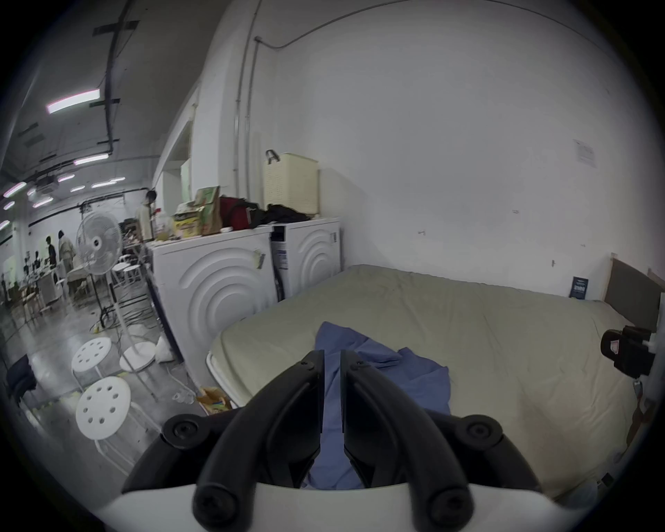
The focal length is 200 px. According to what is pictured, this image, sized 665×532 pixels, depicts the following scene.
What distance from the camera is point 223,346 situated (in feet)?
1.837

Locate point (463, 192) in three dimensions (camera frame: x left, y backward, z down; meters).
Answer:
(-0.836, -1.018, -0.472)

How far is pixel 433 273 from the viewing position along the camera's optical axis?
1.252 meters

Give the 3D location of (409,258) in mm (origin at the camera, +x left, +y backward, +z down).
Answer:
(-550, -1333, -58)

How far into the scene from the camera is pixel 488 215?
958 mm

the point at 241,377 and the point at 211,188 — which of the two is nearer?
the point at 241,377

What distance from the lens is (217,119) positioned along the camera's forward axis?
1273 mm

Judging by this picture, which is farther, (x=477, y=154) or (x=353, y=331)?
(x=477, y=154)

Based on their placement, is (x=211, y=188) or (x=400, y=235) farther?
(x=400, y=235)

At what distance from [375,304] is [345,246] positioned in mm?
867

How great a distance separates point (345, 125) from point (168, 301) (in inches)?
65.20

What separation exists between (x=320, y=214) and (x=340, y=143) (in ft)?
2.075

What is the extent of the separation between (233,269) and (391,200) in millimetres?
1111

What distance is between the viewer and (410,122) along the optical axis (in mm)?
1067

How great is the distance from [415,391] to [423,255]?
1058 mm

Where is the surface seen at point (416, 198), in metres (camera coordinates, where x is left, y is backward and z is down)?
(-0.571, -1.209, -0.465)

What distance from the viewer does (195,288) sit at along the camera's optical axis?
0.624 m

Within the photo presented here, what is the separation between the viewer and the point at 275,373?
460mm

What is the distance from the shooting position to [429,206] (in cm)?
117.2

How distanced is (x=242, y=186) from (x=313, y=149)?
2.431 ft

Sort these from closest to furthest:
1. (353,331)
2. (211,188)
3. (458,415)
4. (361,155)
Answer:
(458,415)
(353,331)
(211,188)
(361,155)

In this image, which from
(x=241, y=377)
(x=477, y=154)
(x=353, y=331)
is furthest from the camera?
(x=477, y=154)

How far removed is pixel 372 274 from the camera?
1209mm
